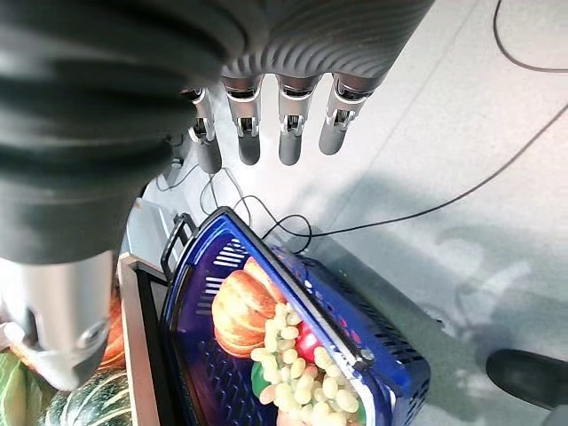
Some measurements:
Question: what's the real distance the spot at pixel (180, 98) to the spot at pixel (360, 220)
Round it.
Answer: Straight-line distance, the spot at pixel (180, 98) to the spot at pixel (360, 220): 78 cm.

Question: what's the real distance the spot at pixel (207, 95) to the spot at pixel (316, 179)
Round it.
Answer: Straight-line distance, the spot at pixel (207, 95) to the spot at pixel (316, 179): 83 cm.

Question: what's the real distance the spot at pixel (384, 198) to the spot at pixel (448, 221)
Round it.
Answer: Straight-line distance, the spot at pixel (384, 198) to the spot at pixel (448, 221): 16 cm.

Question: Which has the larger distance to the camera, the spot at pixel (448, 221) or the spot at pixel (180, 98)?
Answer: Out of the spot at pixel (448, 221) and the spot at pixel (180, 98), the one further from the camera is the spot at pixel (448, 221).

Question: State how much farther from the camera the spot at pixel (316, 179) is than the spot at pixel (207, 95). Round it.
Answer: The spot at pixel (316, 179) sits deeper in the scene than the spot at pixel (207, 95), by 80 cm.

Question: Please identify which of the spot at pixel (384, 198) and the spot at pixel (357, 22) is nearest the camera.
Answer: Out of the spot at pixel (384, 198) and the spot at pixel (357, 22), closest to the camera is the spot at pixel (357, 22).

